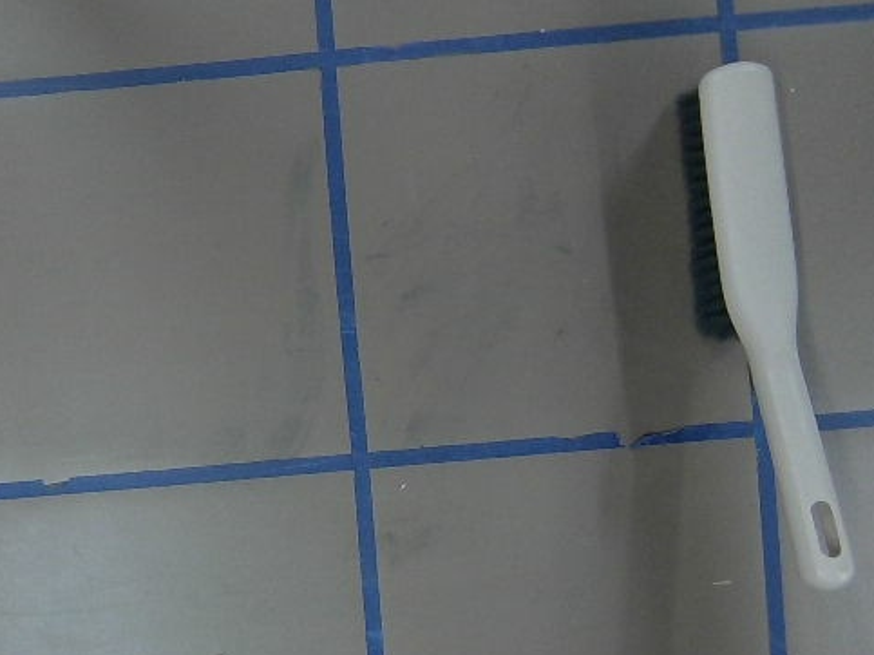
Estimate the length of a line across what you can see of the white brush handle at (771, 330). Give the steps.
Real span ≈ 27.6 cm
Endpoints: (728, 66), (814, 586)
Span in pixels = √((814 − 728)² + (586 − 66)²) = 527 px
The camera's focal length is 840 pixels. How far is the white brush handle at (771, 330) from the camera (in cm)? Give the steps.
Distance = focal length × real span ÷ span in pixels = 840 × 27.6 ÷ 527 = 44.0 cm
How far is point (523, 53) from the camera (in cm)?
49.8
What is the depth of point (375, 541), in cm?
50.2
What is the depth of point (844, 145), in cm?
49.5
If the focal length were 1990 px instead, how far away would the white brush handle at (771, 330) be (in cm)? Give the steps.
Distance = focal length × real span ÷ span in pixels = 1990 × 27.6 ÷ 527 = 104.2 cm
